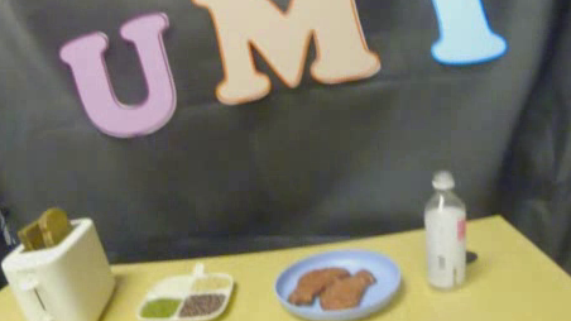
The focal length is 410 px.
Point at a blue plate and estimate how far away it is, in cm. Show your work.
Position in the image: (355, 260)
Opposite edges: (276, 290), (401, 283)
Size in pixels = √((401 - 276)² + (290 - 283)²) = 125 px
Physical size ≈ 20.4 cm
Distance from the camera = focal length × physical size / size in pixels = 410 × 20.4 / 125 = 66.9 cm
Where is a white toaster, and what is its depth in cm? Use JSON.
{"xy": [58, 277], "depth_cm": 61.3}
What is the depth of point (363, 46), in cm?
79.4
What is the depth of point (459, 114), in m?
0.810
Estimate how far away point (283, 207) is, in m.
0.953
